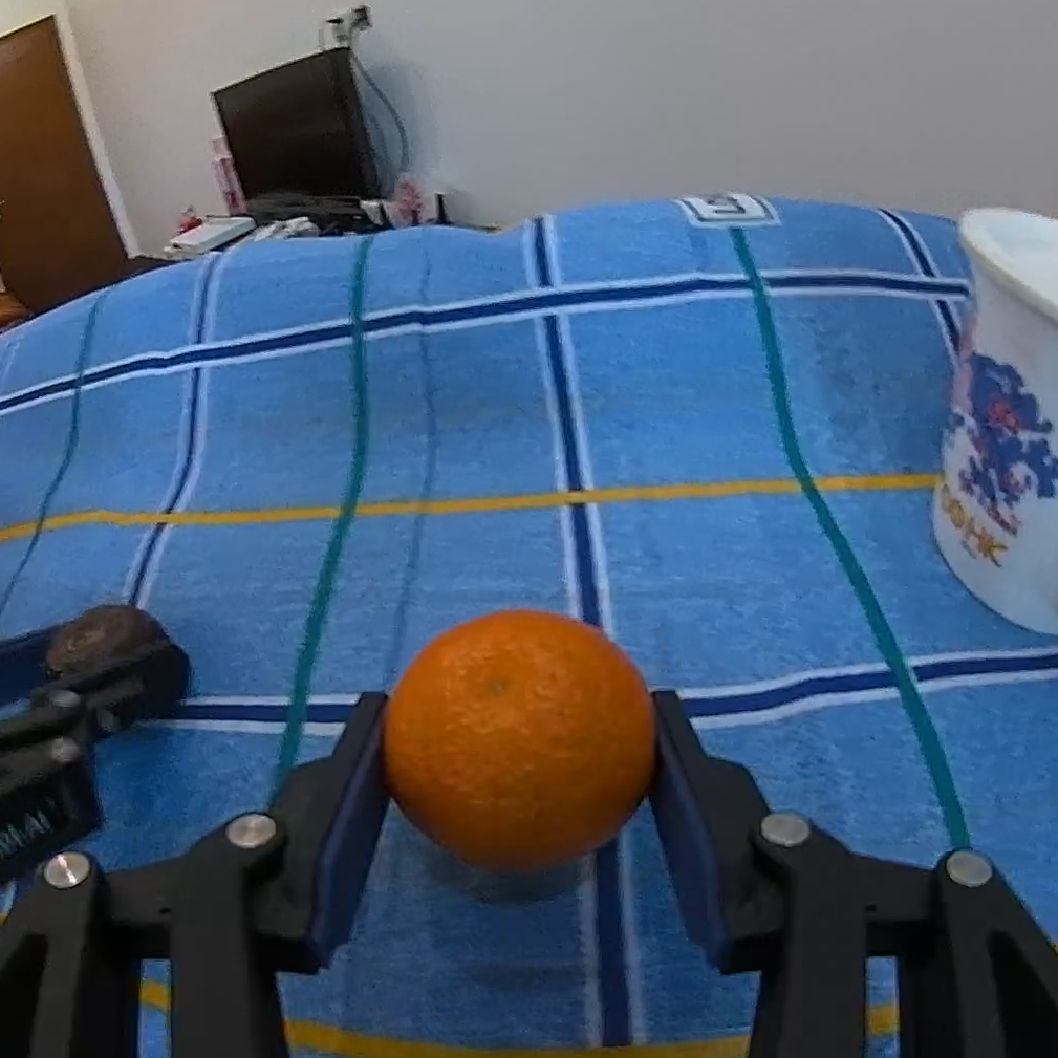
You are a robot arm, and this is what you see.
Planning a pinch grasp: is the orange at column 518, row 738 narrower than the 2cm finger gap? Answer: No
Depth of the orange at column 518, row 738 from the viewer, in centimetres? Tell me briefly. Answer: The orange at column 518, row 738 sits 9.2cm from the camera.
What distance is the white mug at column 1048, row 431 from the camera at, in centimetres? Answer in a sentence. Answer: From where the picture was taken, the white mug at column 1048, row 431 is about 10.7cm away.
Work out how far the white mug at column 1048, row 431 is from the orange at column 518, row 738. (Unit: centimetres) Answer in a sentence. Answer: A string stretched from the white mug at column 1048, row 431 to the orange at column 518, row 738 would measure 13.3cm.
